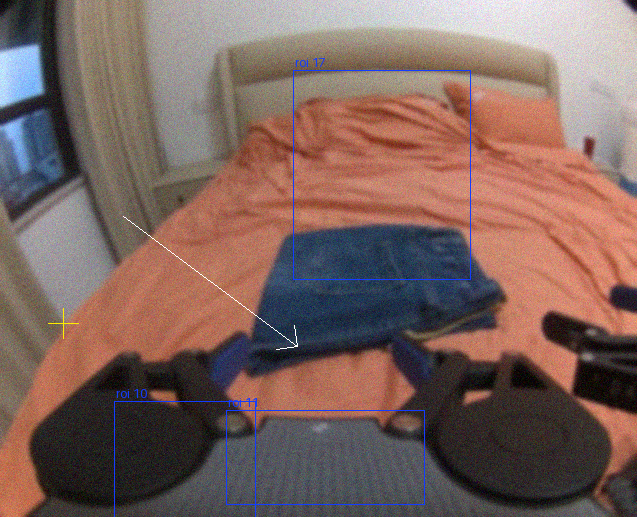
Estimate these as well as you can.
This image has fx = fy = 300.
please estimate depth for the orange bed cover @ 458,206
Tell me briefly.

Approximately 62.9 cm.

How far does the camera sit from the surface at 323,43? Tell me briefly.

Roughly 117.1 cm.

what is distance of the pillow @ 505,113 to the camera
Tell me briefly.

Around 106.5 cm.

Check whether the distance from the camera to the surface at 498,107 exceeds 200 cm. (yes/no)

No.

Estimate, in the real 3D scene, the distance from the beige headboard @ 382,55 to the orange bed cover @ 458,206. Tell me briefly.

~106.9 cm

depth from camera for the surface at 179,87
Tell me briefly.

Roughly 137.1 cm.

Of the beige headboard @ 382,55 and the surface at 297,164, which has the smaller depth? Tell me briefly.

Looks like the surface at 297,164.

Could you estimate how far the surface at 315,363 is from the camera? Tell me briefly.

Approximately 33.2 cm.

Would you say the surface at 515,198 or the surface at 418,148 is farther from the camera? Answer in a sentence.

I think the surface at 418,148.

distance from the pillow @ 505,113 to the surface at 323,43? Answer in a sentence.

The distance is about 95.0 cm.

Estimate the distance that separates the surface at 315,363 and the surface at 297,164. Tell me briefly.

78.5 cm

